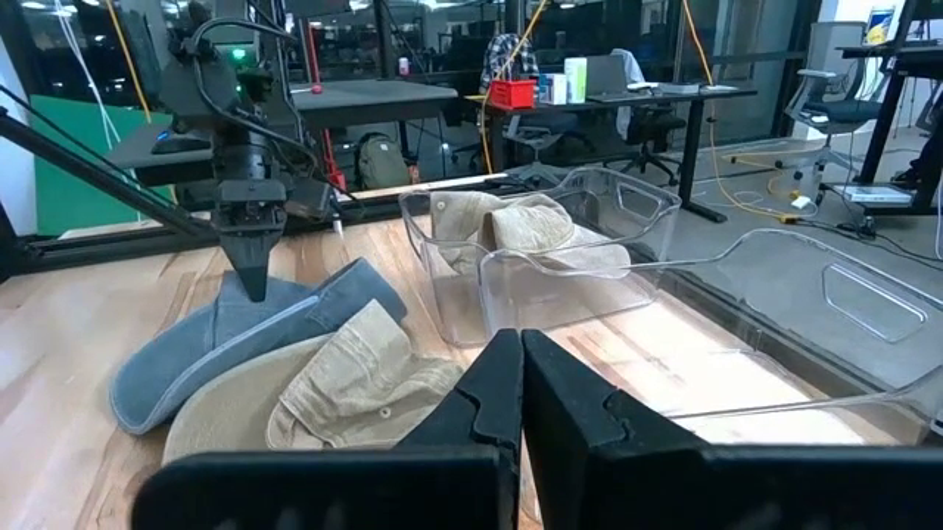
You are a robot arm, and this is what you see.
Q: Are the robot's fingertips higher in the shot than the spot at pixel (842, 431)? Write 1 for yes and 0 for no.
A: 1
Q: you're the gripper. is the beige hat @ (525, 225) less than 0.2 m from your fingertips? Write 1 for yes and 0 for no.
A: 0
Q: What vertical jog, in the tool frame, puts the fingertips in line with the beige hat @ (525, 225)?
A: 0.054 m down
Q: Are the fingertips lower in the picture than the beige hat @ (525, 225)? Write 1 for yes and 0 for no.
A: 1
